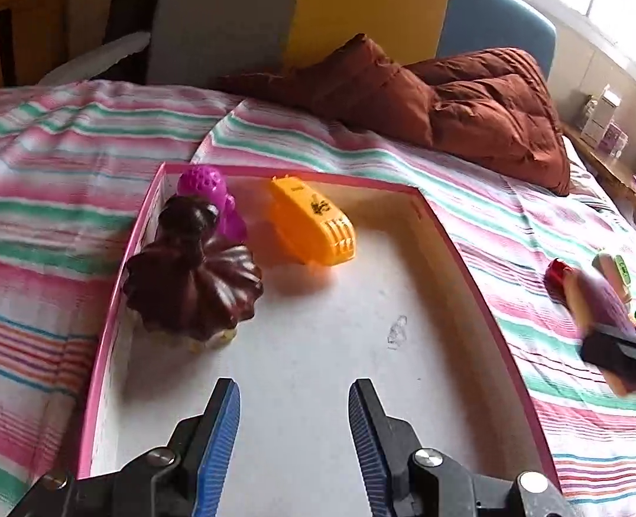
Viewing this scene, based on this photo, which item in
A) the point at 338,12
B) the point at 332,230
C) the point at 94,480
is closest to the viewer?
the point at 94,480

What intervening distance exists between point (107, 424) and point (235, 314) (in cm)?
7.1

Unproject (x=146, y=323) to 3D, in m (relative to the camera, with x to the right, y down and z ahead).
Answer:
(-0.071, 0.026, 0.137)

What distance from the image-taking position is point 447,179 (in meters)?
0.374

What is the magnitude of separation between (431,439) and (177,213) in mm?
151

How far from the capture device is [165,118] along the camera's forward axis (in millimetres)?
340

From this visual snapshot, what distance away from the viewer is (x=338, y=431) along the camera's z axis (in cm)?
14.7

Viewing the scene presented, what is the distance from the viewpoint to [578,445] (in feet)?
0.544

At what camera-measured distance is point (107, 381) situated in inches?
4.71

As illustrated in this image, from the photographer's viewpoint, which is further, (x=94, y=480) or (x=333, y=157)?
(x=333, y=157)

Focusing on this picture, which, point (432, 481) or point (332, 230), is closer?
point (432, 481)

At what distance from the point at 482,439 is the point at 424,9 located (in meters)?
0.965

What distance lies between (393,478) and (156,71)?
1063 mm

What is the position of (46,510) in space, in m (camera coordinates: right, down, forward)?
(-0.055, 0.051, 0.045)

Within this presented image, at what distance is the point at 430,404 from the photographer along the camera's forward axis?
6.54 inches

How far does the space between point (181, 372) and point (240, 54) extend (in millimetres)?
908

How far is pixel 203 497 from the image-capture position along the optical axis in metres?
0.064

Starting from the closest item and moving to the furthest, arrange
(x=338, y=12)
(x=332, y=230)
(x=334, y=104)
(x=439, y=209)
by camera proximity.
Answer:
(x=332, y=230) < (x=439, y=209) < (x=334, y=104) < (x=338, y=12)

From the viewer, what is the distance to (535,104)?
0.504 metres

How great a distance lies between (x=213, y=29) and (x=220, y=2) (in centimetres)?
7.8

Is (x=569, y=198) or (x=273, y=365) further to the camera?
(x=569, y=198)

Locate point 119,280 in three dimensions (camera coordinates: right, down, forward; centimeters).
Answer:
(-8.8, 0.8, 14.4)

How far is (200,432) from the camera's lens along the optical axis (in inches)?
3.25
